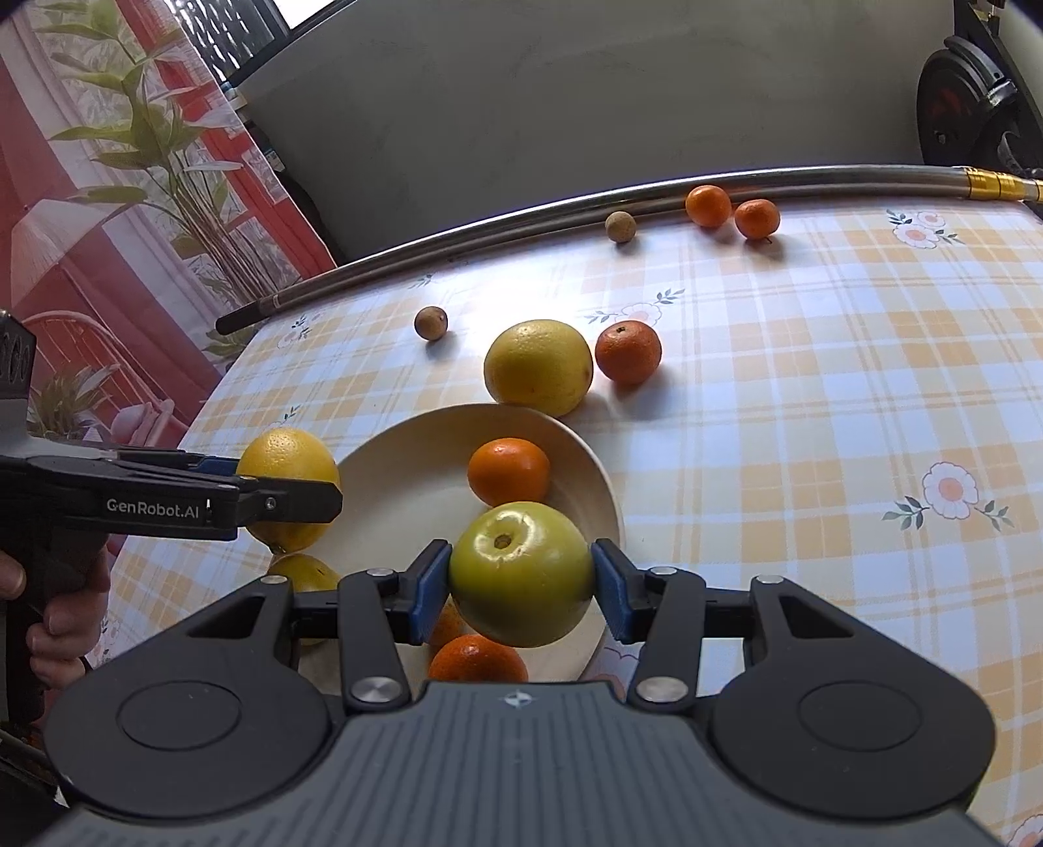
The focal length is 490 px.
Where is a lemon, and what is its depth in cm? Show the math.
Pixel: (538, 363)
Edge pixels: (488, 351), (592, 378)
Size in pixels = √((592 − 488)² + (378 − 351)²) = 107 px
True size ≈ 5.7 cm
Depth = focal length × true size / size in pixels = 490 × 5.7 / 107 = 26.1 cm
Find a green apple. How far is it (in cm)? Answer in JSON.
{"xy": [519, 565], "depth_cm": 12.0}
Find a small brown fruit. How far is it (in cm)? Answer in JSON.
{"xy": [432, 322], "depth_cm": 36.9}
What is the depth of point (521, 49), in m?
1.03
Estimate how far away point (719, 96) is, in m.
1.00
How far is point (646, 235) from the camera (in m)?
0.38
